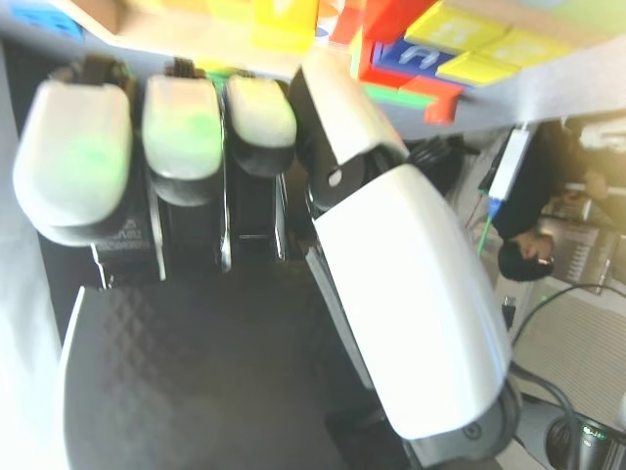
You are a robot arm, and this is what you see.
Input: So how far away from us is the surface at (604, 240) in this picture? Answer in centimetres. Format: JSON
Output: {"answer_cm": 148.0}
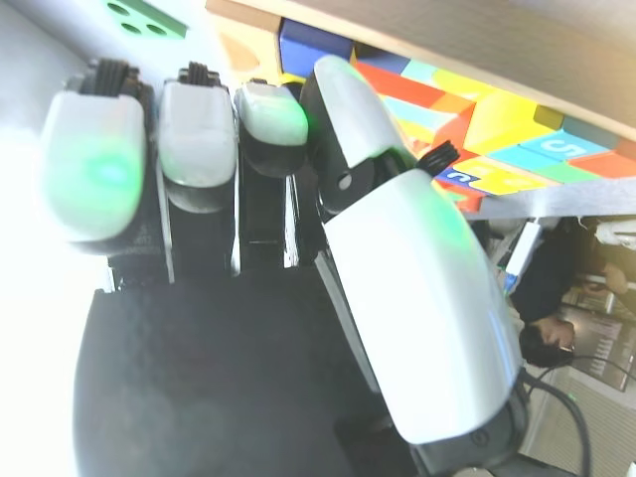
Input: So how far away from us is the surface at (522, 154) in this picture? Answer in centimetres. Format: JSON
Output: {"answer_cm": 17.7}
